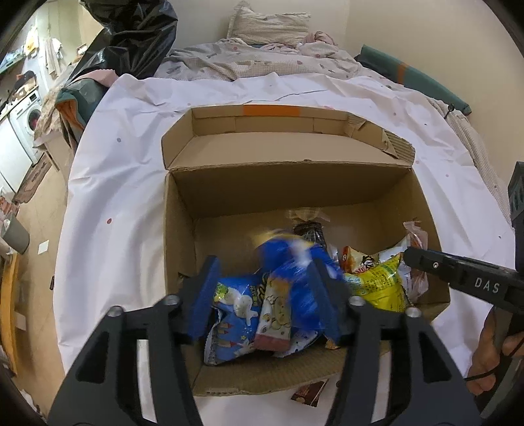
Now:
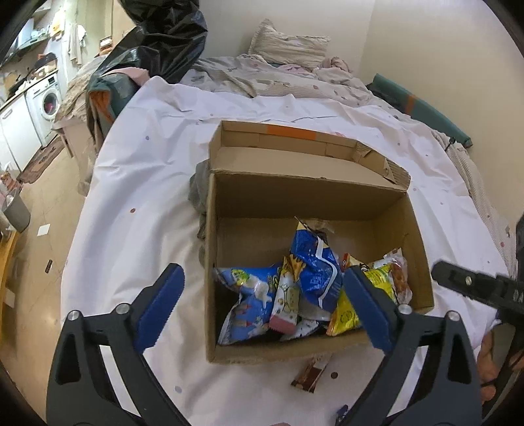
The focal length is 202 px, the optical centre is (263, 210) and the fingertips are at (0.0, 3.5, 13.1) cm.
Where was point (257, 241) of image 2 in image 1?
[240, 241]
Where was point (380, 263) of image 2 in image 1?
[387, 255]
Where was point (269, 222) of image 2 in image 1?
[253, 218]
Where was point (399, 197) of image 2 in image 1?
[403, 174]
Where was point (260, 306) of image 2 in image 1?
[243, 325]
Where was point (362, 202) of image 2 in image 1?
[360, 183]
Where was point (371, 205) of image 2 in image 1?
[372, 186]
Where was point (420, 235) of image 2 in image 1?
[430, 214]
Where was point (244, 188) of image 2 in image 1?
[210, 184]
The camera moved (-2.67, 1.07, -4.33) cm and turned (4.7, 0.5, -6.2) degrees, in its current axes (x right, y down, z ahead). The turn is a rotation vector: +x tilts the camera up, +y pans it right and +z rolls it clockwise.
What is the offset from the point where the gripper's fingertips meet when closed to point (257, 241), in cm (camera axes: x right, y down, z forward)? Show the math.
Same point in image 1: (240, 241)
Lens distortion: small
Without the rotation = (240, 241) rotated by (-4.7, -0.5, 6.2) degrees = (234, 255)
Shift in x = 234 - 257 = -23 px
Pixels from centre = 234 - 263 = -29 px
Depth = (focal length * move right - pixels from centre * move ahead) / shift = (202 * (-2.67) - (-29) * (-4.33)) / (-23) = (-539.34 - 125.57) / (-23) = -664.91 / (-23) = 28.9 cm
Right of the camera = (x - centre x) * depth / focal length = (257 - 263) * 28.9 / 202 = -0.9 cm
Down from the camera = (y - centre y) * depth / focal length = (241 - 210) * 28.9 / 202 = 4.4 cm
Offset = (right, down, depth) - fingertips = (-0.9, 4.4, 28.9) - (0.0, 3.5, 13.1) = (-0.9, 0.9, 15.8) cm
Between the fingers? no
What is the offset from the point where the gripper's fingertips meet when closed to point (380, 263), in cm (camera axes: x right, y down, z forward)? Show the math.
Same point in image 1: (387, 255)
Lens distortion: significant, but it mostly cancels in the depth
Without the rotation = (387, 255) rotated by (-4.7, -0.5, 6.2) degrees = (381, 286)
Shift in y = 286 - 263 = 23 px
Pixels from centre = 286 - 210 = 76 px
Depth = (focal length * move down - pixels from centre * move ahead) / shift = (202 * 1.07 - 76 * (-4.33)) / 23 = (216.14 - (-329.08)) / 23 = 545.22 / 23 = 23.7 cm
Right of the camera ~ 16.2 cm
Down from the camera ~ 7.4 cm
Offset = (right, down, depth) - fingertips = (16.2, 7.4, 23.7) - (0.0, 3.5, 13.1) = (16.2, 3.9, 10.6) cm
Between the fingers? no
